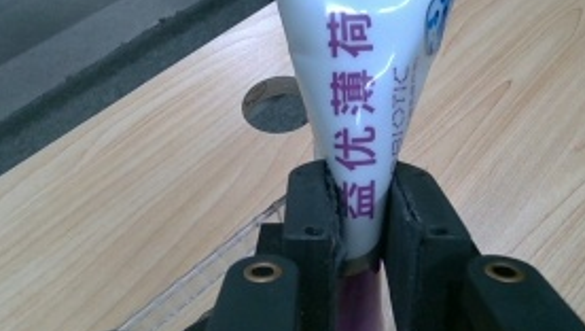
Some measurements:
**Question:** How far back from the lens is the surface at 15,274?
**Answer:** 24.3 cm

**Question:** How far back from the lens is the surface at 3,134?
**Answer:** 115.3 cm

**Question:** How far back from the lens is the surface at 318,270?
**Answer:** 7.7 cm

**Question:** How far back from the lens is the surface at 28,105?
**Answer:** 120.7 cm

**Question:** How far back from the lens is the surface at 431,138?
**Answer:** 26.9 cm

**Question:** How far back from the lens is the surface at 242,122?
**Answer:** 29.1 cm

